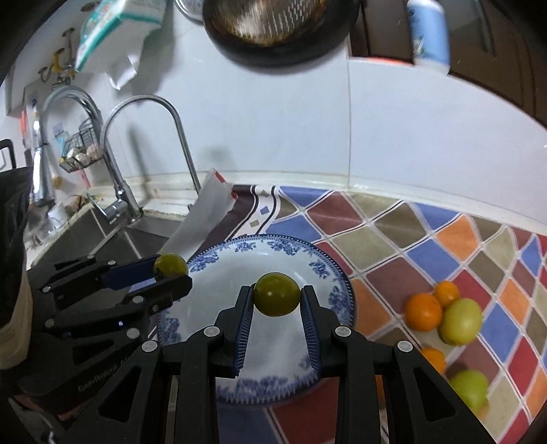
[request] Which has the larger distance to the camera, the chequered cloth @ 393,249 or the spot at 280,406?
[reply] chequered cloth @ 393,249
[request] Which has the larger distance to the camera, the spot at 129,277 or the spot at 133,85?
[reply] spot at 133,85
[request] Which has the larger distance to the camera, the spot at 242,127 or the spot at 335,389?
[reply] spot at 242,127
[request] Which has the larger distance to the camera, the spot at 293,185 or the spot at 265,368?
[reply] spot at 293,185
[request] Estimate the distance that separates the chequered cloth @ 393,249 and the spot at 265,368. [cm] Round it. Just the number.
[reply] 22
